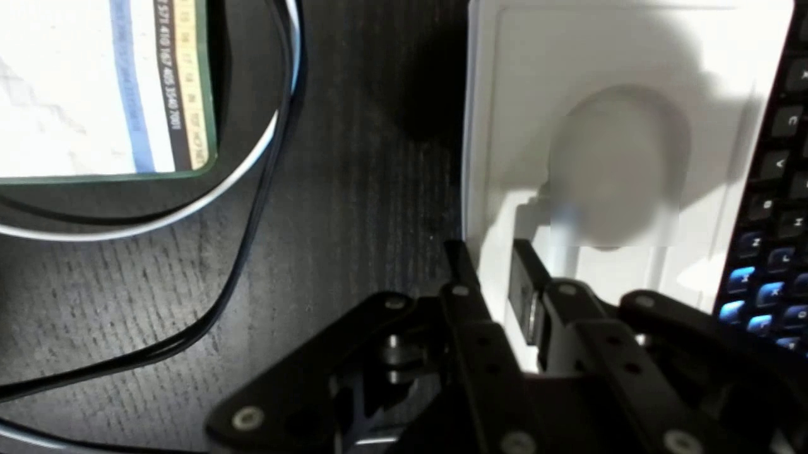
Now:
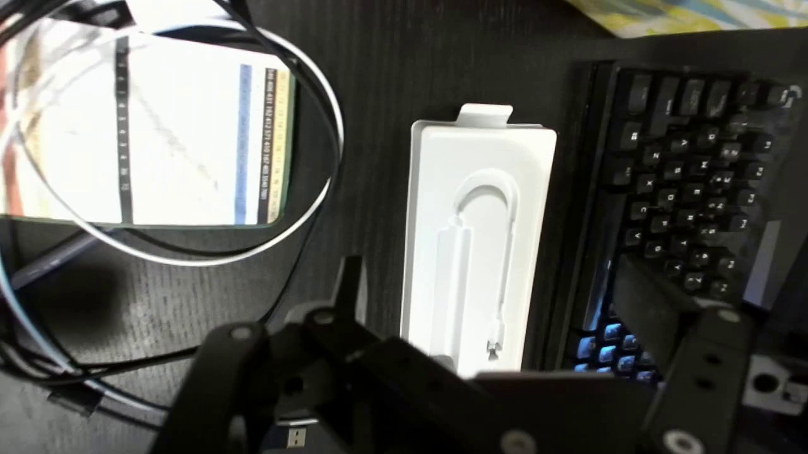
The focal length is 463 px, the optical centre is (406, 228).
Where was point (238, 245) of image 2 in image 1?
[154, 207]
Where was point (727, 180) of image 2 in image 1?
out of view
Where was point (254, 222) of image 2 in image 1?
[169, 168]
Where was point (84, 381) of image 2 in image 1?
out of view
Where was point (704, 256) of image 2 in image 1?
out of view
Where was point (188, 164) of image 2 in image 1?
[38, 73]
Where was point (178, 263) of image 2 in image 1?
[61, 239]
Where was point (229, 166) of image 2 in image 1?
[108, 74]
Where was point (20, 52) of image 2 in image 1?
out of view
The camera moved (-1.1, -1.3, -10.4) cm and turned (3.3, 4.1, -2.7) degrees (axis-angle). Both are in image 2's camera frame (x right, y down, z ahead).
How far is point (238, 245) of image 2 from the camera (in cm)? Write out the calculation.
Same point in image 1: (154, 207)
Lens distortion: small
Corrected for the turn = (154, 207) rotated by (-3.3, -4.1, 2.7) degrees = (110, 220)
Disparity in x = 110 − 238 = -128 px
Pixels from centre = 110 − 406 = -296 px
Depth = (focal length × move right − pixels from centre × move ahead) ÷ disparity = (463 × (-1.1) − (-296) × (-10.4)) ÷ (-128) = (-509.3 − 3078.4) ÷ (-128) = -3587.7 ÷ (-128) = 28.0 cm
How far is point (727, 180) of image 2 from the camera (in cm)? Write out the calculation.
Same point in image 1: out of view, so can't triangulate
Estimated depth ≈ 31.4 cm
